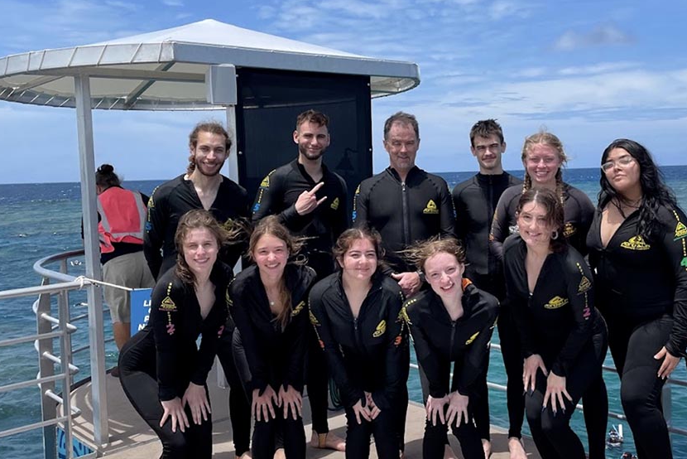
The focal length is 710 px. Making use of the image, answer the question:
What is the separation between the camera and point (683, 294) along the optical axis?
3.38m

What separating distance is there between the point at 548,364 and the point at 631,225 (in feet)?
2.82

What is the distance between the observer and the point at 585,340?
3.55 m

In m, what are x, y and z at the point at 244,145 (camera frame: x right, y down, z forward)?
(-0.69, -0.59, 4.98)

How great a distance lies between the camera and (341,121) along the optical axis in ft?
17.7

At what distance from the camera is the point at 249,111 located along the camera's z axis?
4955mm

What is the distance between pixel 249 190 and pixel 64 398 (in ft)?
6.05

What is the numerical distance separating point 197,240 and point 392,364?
1.22m

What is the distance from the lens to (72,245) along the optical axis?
156 feet

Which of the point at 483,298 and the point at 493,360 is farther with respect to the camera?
the point at 493,360

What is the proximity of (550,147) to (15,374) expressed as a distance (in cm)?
1841

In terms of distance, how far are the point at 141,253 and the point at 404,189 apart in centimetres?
322

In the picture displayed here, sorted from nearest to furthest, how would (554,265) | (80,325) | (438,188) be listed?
(554,265) < (438,188) < (80,325)

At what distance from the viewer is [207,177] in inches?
172

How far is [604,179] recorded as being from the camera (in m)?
3.64

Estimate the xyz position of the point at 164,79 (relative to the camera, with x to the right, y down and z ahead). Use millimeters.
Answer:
(-1554, -1310, 6204)

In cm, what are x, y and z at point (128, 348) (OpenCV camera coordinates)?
(-114, 63, 389)

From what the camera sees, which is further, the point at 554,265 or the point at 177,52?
the point at 177,52

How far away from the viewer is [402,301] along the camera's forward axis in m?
3.89

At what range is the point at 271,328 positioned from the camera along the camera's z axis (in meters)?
3.88

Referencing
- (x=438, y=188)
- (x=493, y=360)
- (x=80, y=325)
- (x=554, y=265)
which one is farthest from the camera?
(x=80, y=325)

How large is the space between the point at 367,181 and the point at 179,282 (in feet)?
4.56

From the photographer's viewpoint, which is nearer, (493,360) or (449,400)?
(449,400)
